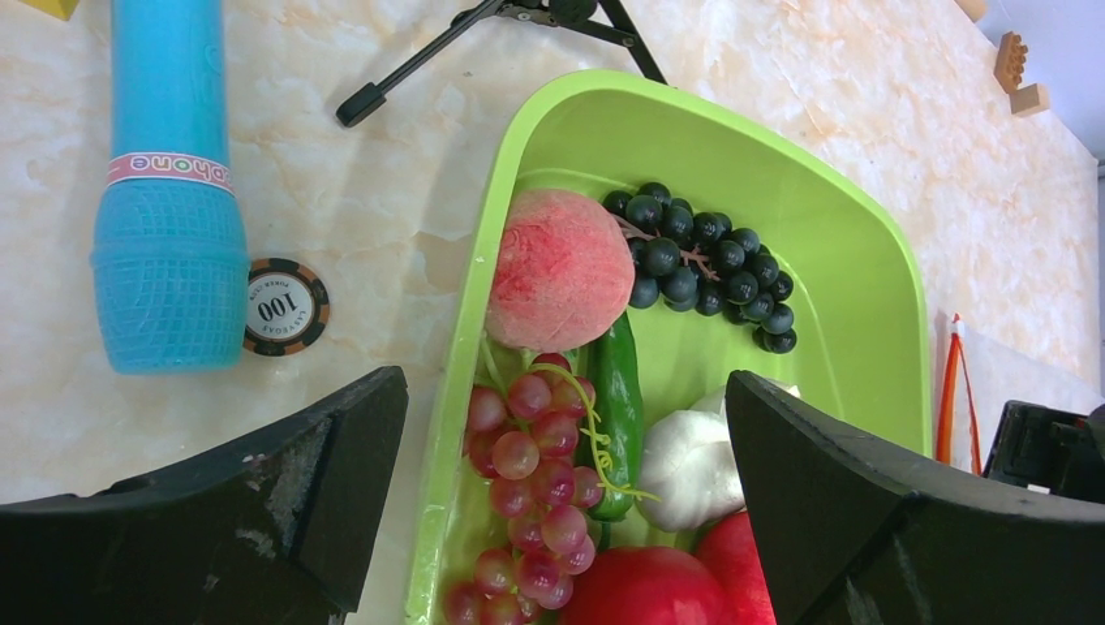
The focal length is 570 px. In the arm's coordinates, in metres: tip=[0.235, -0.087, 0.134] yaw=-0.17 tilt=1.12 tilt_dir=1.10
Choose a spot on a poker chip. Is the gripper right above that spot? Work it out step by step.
Poker chip: pixel (289, 298)
Where the gripper would land: (423, 393)
Error right in the image ≈ -0.058 m
Error up in the image ≈ 0.038 m
Image right, in the arm's axes = (cos(yaw), sin(yaw)) = (cos(-0.17), sin(-0.17)) = (0.986, -0.169)
Image up, in the arm's axes = (-sin(yaw), cos(yaw)) = (0.169, 0.986)
Move = error right × image right + error up × image up = -0.058 × (0.986, -0.169) + 0.038 × (0.169, 0.986) = (-0.051, 0.047) m
Target = tip + move = (0.235, -0.087) + (-0.051, 0.047) = (0.184, -0.040) m
Distance to move = √((-0.051)² + 0.047²) = 0.069 m
Lined up (within 0.02 m)? 0.069 ≥ 0.02, so no
